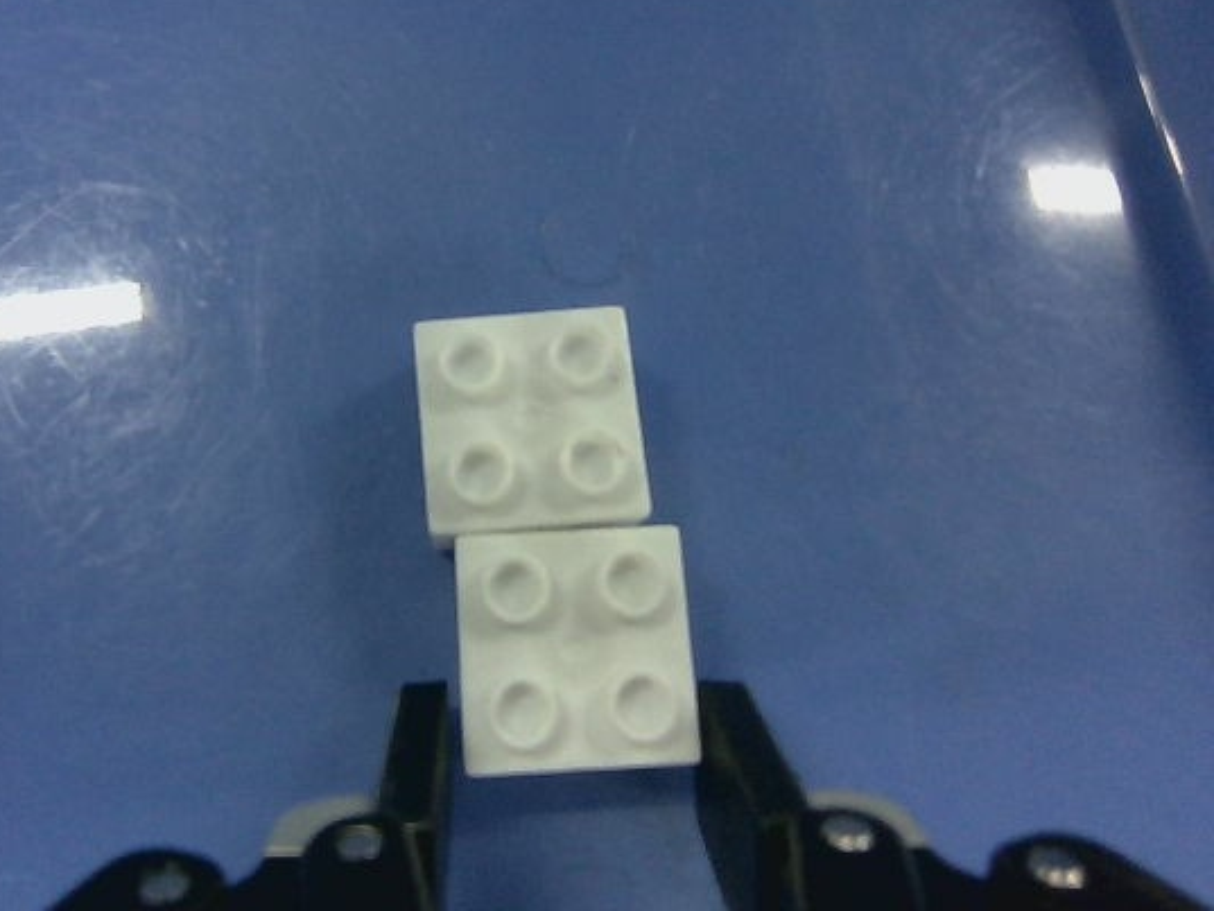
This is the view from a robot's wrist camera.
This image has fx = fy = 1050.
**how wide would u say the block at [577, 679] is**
31 millimetres.

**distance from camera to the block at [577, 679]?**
142 millimetres.

